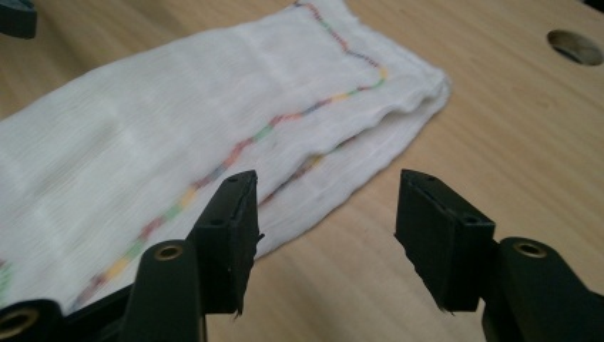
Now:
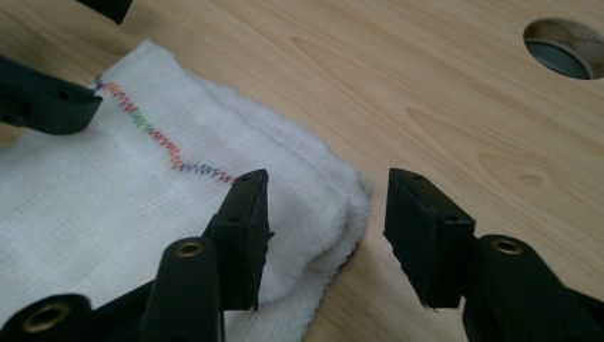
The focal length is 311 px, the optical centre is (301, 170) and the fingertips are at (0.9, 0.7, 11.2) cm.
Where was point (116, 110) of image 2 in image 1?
[310, 16]
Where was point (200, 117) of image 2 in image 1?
[354, 32]
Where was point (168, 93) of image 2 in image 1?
[338, 16]
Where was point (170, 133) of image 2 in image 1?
[340, 35]
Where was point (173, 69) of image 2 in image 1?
[341, 4]
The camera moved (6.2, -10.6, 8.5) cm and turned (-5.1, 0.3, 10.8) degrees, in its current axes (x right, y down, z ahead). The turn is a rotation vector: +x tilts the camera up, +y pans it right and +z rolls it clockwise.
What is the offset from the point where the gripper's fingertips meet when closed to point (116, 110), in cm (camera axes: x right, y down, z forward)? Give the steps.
In image 1: (310, 16)
Lens distortion: small
With the camera's turn undone = (310, 16) rotated by (5.1, -0.3, -10.8) degrees = (276, -19)
Parallax in x = 276 - 116 = 160 px
Pixels from centre = 276 - 301 = -25 px
Depth = (focal length * move right - pixels from centre * move ahead) / parallax = (311 * 6.2 - (-25) * 8.5) / 160 = (1928.2 - (-212.5)) / 160 = 2140.7 / 160 = 13.4 cm
Right of the camera = (x - centre x) * depth / focal length = (116 - 301) * 13.4 / 311 = -8.0 cm
Down from the camera = (y - centre y) * depth / focal length = (110 - 170) * 13.4 / 311 = -2.6 cm
From the fingertips = (right, down, depth) - fingertips = (-8.0, -2.6, 13.4) - (0.9, 0.7, 11.2) = (-8.9, -3.3, 2.2) cm
Between the fingers? no
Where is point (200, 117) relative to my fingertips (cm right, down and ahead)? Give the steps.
In image 1: (354, 32)
Lens distortion: small
With the camera's turn undone = (354, 32) rotated by (5.1, -0.3, -10.8) degrees = (324, -10)
Parallax in y = -10 - 117 = -127 px
Pixels from centre = -10 - 170 = -180 px
Depth = (focal length * move down - pixels from centre * move ahead) / parallax = (311 * (-10.6) - (-180) * 8.5) / (-127) = (-3296.6 - (-1530)) / (-127) = -1766.6 / (-127) = 13.9 cm
Right of the camera = (x - centre x) * depth / focal length = (200 - 301) * 13.9 / 311 = -4.5 cm
Down from the camera = (y - centre y) * depth / focal length = (117 - 170) * 13.9 / 311 = -2.4 cm
From the fingertips = (right, down, depth) - fingertips = (-4.5, -2.4, 13.9) - (0.9, 0.7, 11.2) = (-5.4, -3.1, 2.7) cm
Between the fingers? no
